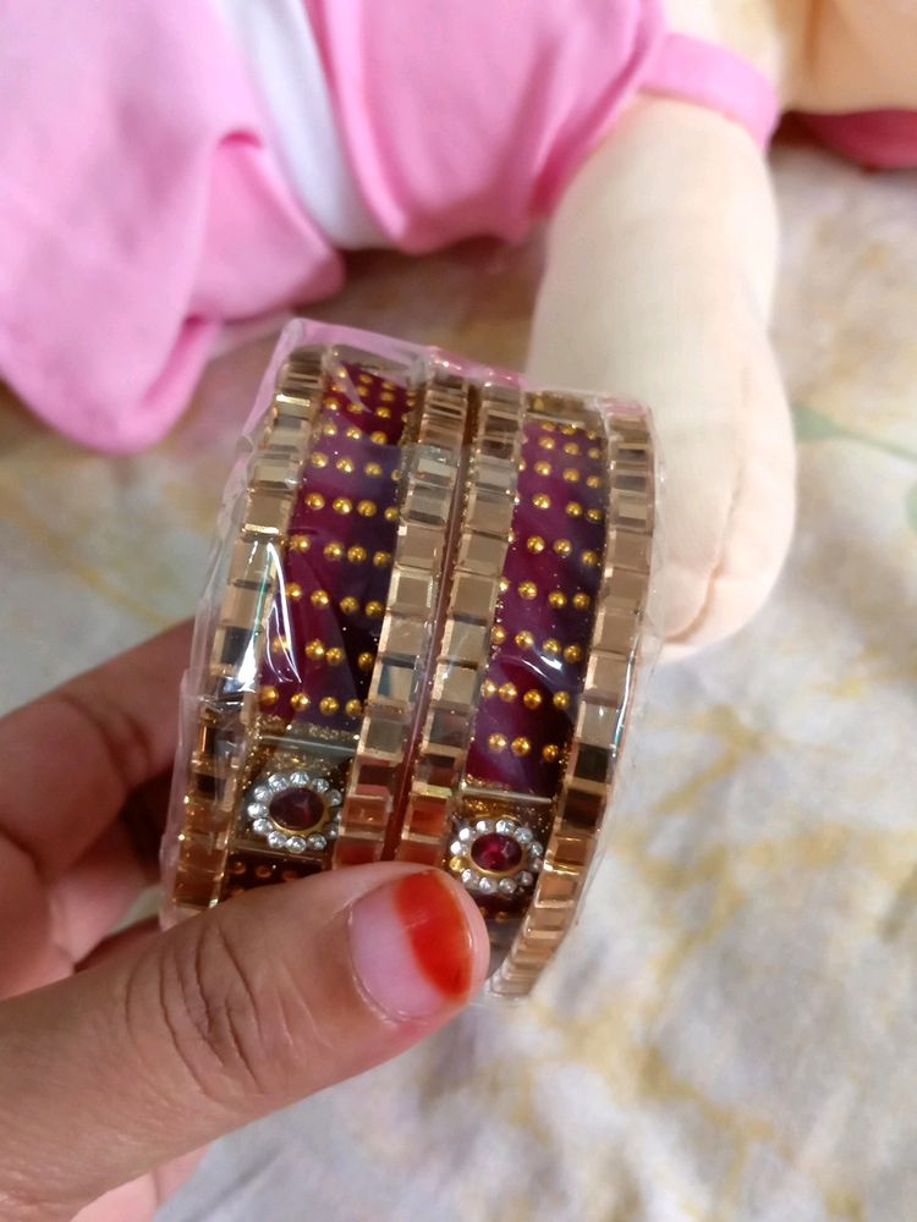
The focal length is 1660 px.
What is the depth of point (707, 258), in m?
0.226
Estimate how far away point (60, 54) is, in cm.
22.5
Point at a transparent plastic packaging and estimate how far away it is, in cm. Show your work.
Position in the image: (417, 633)
Opposite edges: (378, 858), (461, 359)
Size in pixels = √((461 − 378)² + (858 − 359)²) = 506 px
Physical size ≈ 5.3 cm
Depth = focal length × physical size / size in pixels = 1660 × 5.3 / 506 = 17.4 cm
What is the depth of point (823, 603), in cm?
25.0
